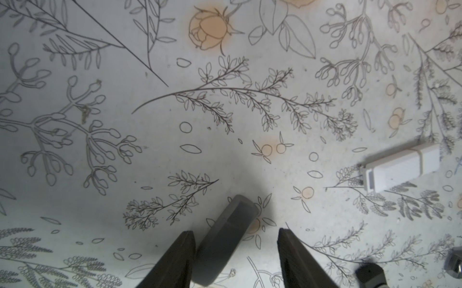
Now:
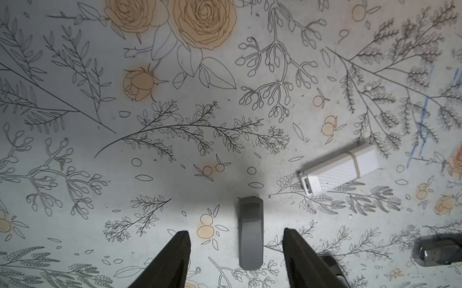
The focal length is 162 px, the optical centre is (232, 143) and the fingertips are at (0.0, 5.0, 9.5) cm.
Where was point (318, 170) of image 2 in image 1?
[384, 163]
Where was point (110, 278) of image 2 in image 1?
[119, 279]
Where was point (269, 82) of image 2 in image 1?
[349, 59]
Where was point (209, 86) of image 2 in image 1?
[287, 50]
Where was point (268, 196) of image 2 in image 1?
[324, 189]
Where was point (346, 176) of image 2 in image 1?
[410, 174]
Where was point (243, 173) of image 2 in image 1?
[305, 158]
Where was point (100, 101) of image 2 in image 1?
[156, 40]
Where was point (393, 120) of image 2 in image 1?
[451, 122]
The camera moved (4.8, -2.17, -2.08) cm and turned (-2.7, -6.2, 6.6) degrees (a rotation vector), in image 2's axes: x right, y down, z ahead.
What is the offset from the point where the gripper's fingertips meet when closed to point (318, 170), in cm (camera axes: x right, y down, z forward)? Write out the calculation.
Same point in image 1: (384, 163)
Lens distortion: small
Without the rotation = (384, 163) rotated by (2.7, 6.2, -6.6) degrees = (421, 137)
Parallax in x = 421 - 318 = 103 px
Pixels from centre = 421 - 232 = 189 px
Depth = (focal length * move right - pixels from centre * move ahead) / parallax = (162 * 4.8 - 189 * (-2.08)) / 103 = (777.6 - (-393.12)) / 103 = 1170.72 / 103 = 11.4 cm
Right of the camera: about 6.1 cm
Down from the camera: about 1.7 cm
Offset = (right, down, depth) - fingertips = (6.1, 1.7, 11.4) - (0.0, 5.0, 9.5) = (6.1, -3.3, 1.9) cm
If I closed now, would that point be between the fingertips? no
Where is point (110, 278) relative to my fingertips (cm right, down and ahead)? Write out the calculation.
Same point in image 1: (119, 279)
Lens distortion: small
Without the rotation = (119, 279) rotated by (2.7, 6.2, -6.6) degrees = (161, 269)
Parallax in x = 161 - 110 = 51 px
Pixels from centre = 161 - 232 = -71 px
Depth = (focal length * move right - pixels from centre * move ahead) / parallax = (162 * 4.8 - (-71) * (-2.08)) / 51 = (777.6 - 147.68) / 51 = 629.92 / 51 = 12.4 cm
Right of the camera: about -9.3 cm
Down from the camera: about 9.7 cm
Offset = (right, down, depth) - fingertips = (-9.3, 9.7, 12.4) - (0.0, 5.0, 9.5) = (-9.3, 4.7, 2.9) cm
If I closed now, would that point be between the fingertips? no
